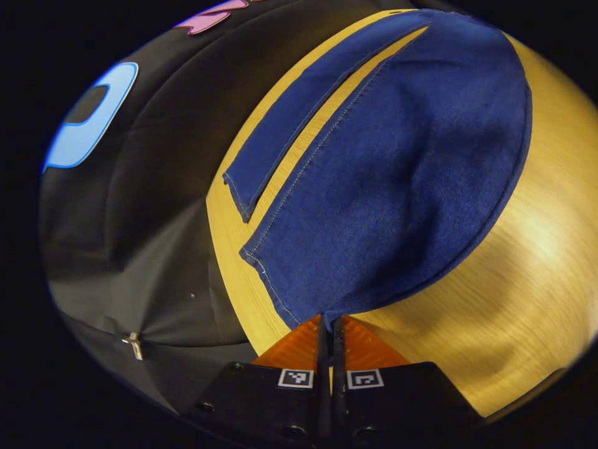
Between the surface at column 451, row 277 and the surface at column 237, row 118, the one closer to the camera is the surface at column 451, row 277.
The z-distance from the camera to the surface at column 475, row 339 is 2.4 inches.
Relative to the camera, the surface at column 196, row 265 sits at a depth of 21.0 inches.
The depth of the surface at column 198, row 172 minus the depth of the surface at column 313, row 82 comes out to 9.0 inches.
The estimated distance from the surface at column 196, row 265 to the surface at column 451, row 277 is 23.9 inches.
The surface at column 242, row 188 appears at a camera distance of 13.2 inches.
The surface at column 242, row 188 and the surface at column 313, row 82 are 9.9 inches apart.
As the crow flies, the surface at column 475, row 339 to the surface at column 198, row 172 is 24.8 inches.
